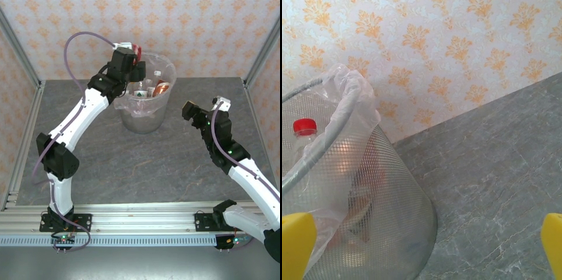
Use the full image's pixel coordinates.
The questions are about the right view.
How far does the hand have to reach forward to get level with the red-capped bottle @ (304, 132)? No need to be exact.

approximately 25 centimetres

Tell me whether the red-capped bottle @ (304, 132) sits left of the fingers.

yes

